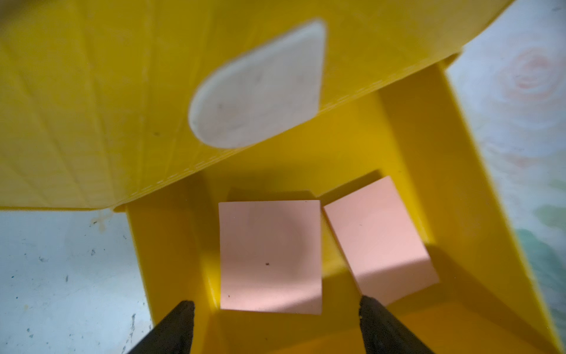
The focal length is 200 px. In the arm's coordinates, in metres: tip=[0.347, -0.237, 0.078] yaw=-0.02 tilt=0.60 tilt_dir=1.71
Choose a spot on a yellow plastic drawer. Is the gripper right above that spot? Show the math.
Yellow plastic drawer: at (398, 133)
Spot straight below the gripper: (285, 269)
Error right in the picture ≈ 0.086 m
Error up in the picture ≈ 0.094 m
Picture right, in the arm's axes = (cos(yaw), sin(yaw)) = (cos(-0.02), sin(-0.02)) = (1.000, -0.020)
Picture up, in the arm's axes = (-sin(yaw), cos(yaw)) = (0.020, 1.000)
Move = error right × picture right + error up × picture up = 0.086 × (1.000, -0.020) + 0.094 × (0.020, 1.000) = (0.088, 0.092) m
New position = tip + move = (0.347, -0.237) + (0.088, 0.092) = (0.435, -0.145) m
Distance to move = √(0.088² + 0.092²) = 0.127 m
Lined up (within 0.02 m)? 0.127 ≥ 0.02, so no
